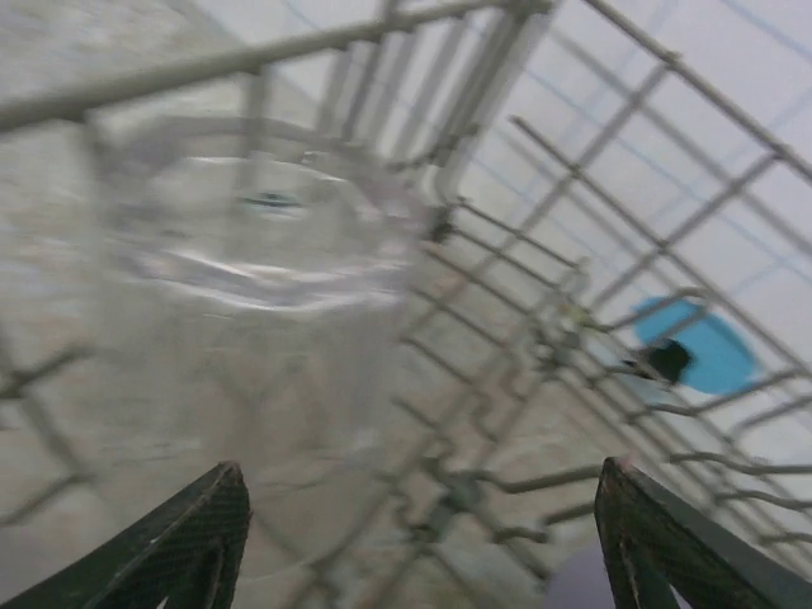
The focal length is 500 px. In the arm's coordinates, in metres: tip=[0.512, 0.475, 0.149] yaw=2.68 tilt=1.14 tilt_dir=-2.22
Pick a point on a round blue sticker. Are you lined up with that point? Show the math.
Round blue sticker: at (711, 349)
Going straight down, the gripper lands at: (295, 584)
Offset right in the picture: about 0.253 m
Offset up in the picture: about 0.148 m
Picture right, in the arm's axes = (cos(yaw), sin(yaw)) = (cos(2.68), sin(2.68)) = (-0.895, 0.445)
Picture up, in the arm's axes = (-sin(yaw), cos(yaw)) = (-0.445, -0.895)
Move = offset right * picture right + offset up * picture up = 0.253 * (-0.895, 0.445) + 0.148 * (-0.445, -0.895) = (-0.292, -0.020) m
Goal = tip + move = (0.512, 0.475) + (-0.292, -0.020) = (0.220, 0.455) m
Length of the move = sqrt((-0.292)^2 + (-0.020)^2) = 0.293 m
Lined up (within 0.02 m)? 0.293 >= 0.02, so no
